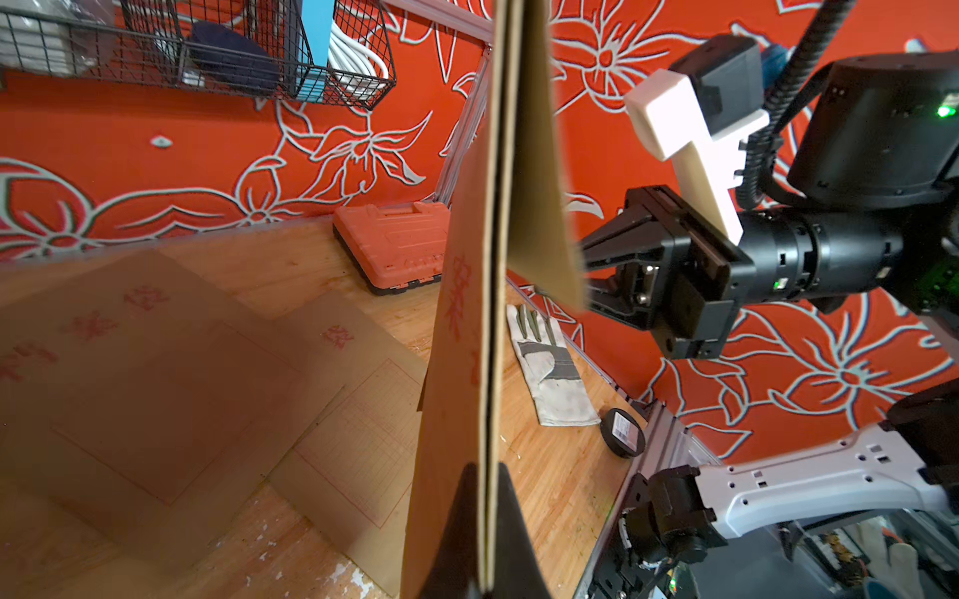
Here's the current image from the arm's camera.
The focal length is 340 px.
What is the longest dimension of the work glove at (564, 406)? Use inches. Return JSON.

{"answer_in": 10}

